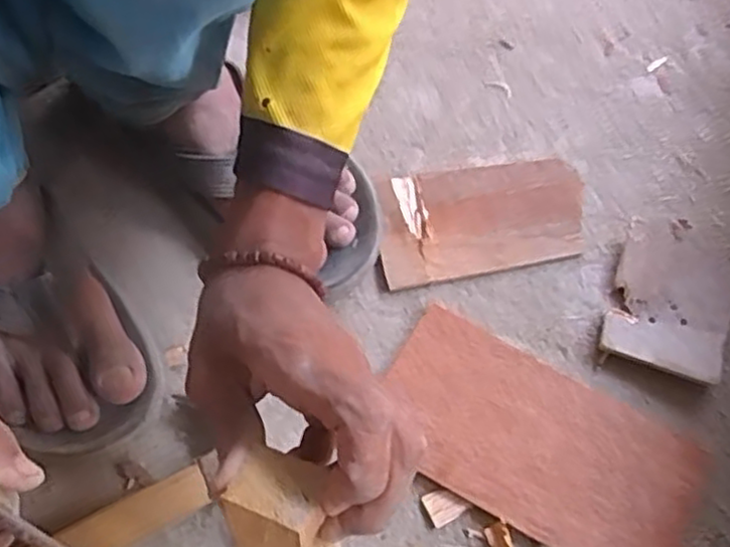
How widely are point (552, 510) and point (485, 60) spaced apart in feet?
1.128

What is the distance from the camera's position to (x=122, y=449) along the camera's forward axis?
42.1 centimetres

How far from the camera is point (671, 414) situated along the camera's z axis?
44.2 centimetres

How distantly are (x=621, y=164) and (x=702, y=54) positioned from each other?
0.135 m

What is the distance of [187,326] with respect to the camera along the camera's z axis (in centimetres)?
46.1

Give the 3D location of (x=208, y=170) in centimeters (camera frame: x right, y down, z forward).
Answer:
(-9.9, -6.5, 45.4)

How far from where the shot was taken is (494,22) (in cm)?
58.8

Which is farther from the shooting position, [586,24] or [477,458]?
[586,24]

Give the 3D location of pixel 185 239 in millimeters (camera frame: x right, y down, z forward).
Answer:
(-123, -23, 488)

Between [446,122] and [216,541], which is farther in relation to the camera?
[446,122]

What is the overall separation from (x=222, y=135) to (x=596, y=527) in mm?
327

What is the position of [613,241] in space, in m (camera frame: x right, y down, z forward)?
(0.171, -0.021, 0.497)

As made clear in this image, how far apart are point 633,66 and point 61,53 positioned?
0.422m

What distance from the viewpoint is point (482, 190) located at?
19.93 inches

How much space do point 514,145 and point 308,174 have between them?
0.813 feet

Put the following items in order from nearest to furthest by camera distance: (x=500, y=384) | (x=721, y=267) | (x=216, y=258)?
(x=216, y=258) < (x=500, y=384) < (x=721, y=267)

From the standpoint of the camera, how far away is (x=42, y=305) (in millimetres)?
410

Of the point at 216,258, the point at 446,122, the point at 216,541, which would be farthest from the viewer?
the point at 446,122

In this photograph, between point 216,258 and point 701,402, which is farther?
point 701,402

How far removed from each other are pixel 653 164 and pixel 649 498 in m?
0.245

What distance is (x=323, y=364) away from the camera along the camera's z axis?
268mm

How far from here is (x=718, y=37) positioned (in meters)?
0.591

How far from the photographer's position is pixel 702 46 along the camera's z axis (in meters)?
0.585
